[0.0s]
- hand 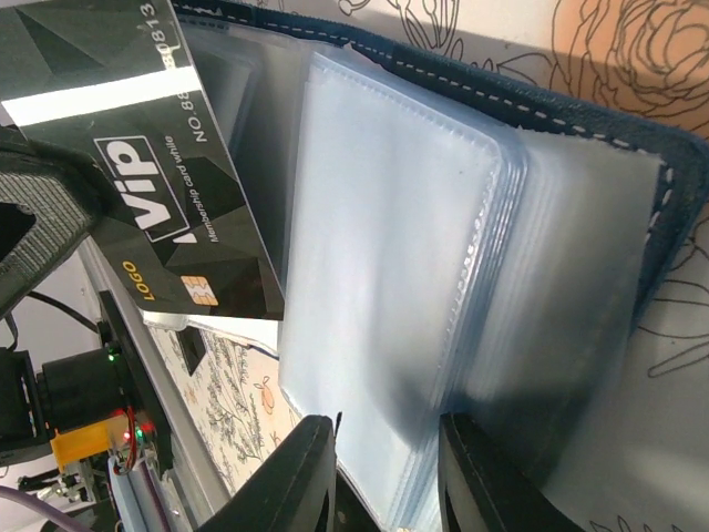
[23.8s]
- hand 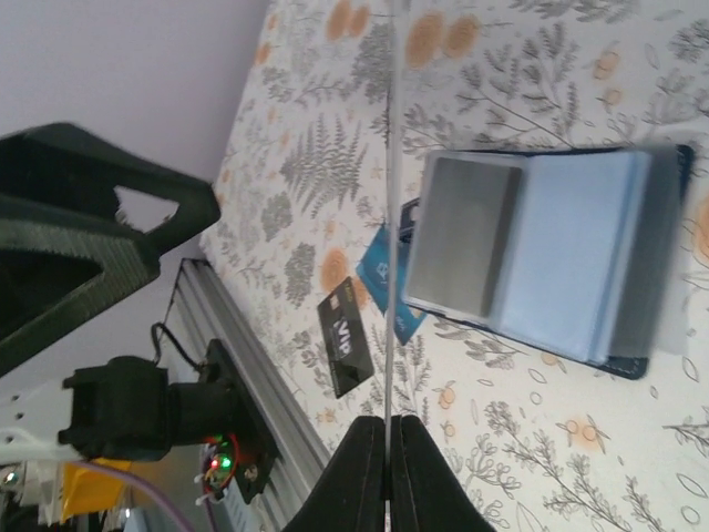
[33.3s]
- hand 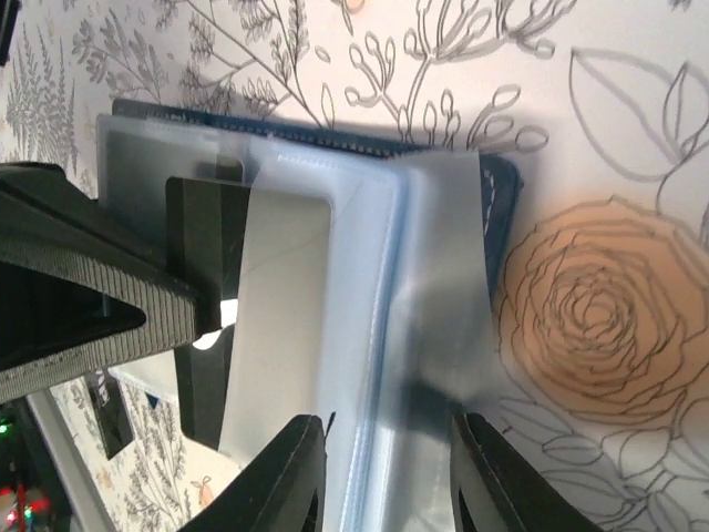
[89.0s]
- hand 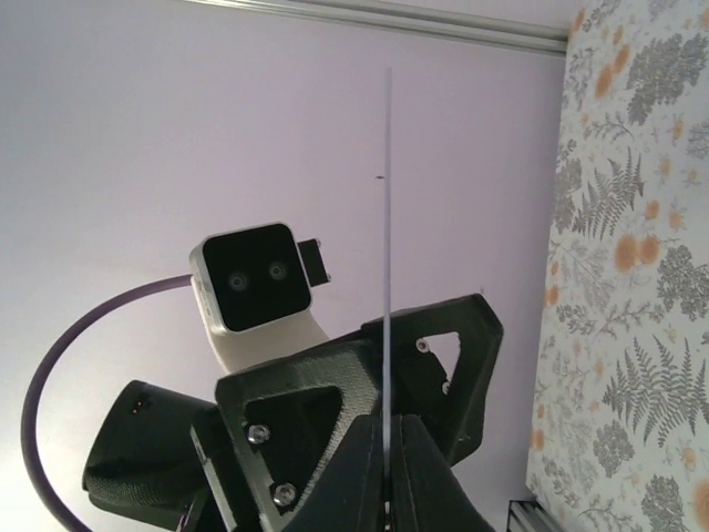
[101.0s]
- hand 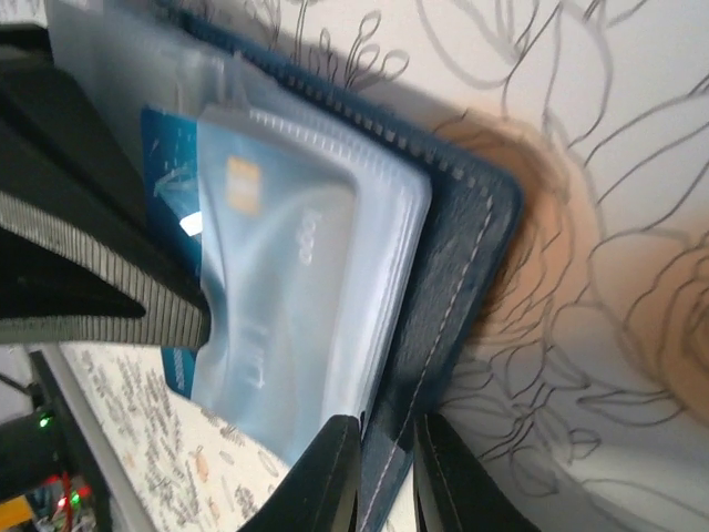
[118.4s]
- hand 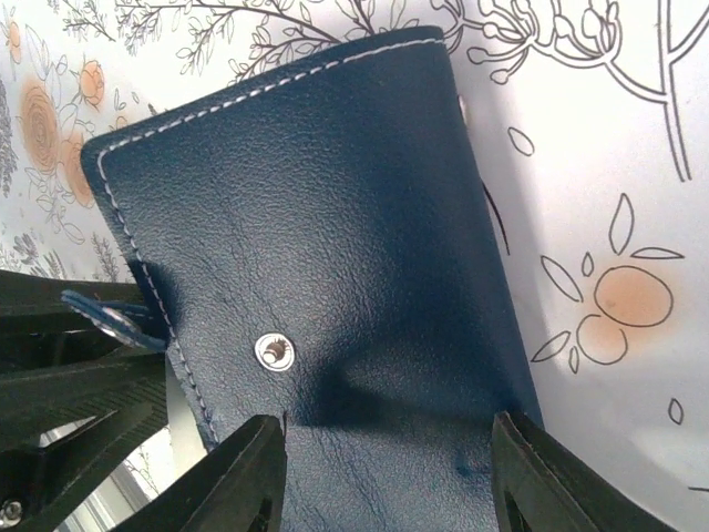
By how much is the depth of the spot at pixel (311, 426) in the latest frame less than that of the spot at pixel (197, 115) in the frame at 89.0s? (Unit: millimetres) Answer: 635 millimetres
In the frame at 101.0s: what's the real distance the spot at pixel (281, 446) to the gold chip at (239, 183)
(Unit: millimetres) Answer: ~66 millimetres
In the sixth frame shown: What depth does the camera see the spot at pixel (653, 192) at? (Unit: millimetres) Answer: ~77 millimetres
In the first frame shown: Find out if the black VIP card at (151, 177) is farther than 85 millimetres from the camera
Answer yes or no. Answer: yes
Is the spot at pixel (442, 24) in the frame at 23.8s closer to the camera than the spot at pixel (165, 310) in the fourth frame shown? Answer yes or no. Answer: yes
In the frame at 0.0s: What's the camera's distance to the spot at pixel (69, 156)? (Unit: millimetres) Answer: ~120 millimetres
